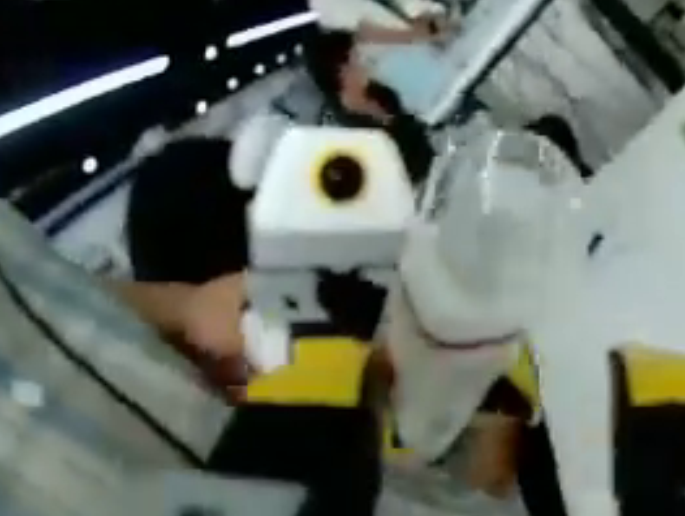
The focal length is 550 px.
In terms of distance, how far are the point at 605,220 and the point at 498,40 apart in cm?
22.0

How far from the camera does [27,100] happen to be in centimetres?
345.6

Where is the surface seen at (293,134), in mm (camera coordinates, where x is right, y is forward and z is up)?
(-24, 248, 56)

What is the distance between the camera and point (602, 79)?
5.461 feet

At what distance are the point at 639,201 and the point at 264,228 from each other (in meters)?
0.34

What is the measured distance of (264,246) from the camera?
24.6 cm

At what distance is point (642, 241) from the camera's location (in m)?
0.39

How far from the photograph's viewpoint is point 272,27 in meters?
5.71

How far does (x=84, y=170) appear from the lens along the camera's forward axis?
5730 mm

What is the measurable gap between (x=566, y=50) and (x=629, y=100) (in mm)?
295

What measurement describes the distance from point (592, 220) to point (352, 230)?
324 millimetres

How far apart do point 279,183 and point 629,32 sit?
26.81 inches

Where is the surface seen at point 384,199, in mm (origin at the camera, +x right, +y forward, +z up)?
(19, 250, 27)

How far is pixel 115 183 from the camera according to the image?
5744 mm

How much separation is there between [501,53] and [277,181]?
0.38 m

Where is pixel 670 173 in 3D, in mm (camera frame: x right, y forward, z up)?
(282, 408, 64)

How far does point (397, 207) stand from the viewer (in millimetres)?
251

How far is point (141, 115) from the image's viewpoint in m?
5.64
